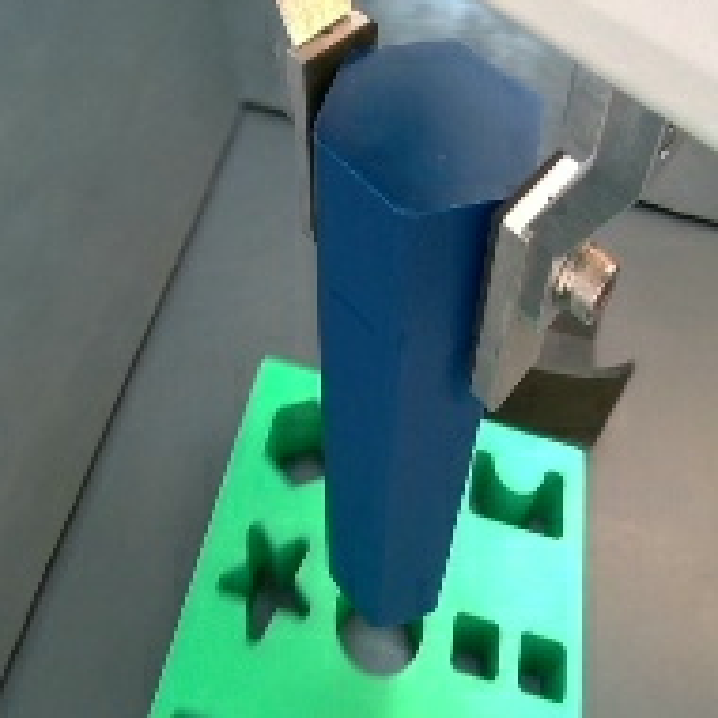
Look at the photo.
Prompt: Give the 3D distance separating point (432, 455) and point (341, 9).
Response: That's roughly 9.2 cm.

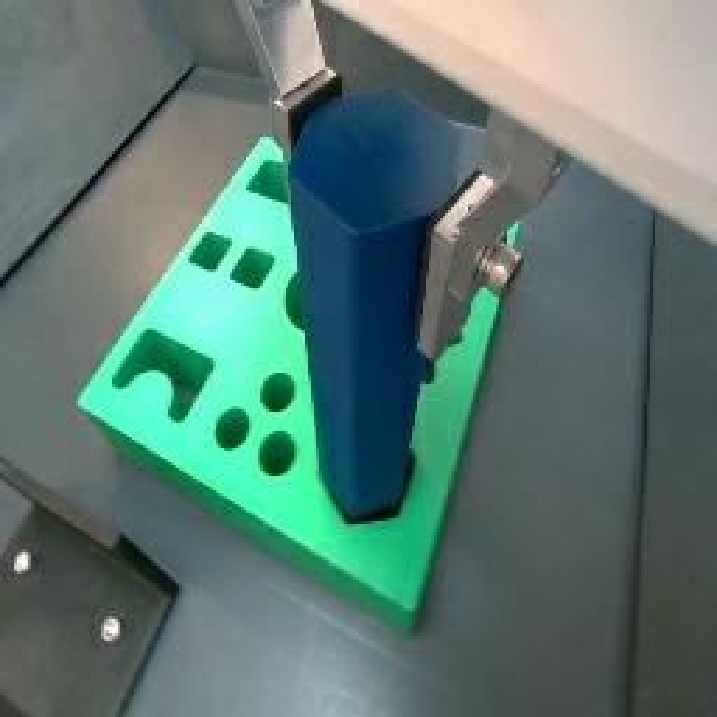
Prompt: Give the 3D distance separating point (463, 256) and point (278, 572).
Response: That's roughly 21.4 cm.

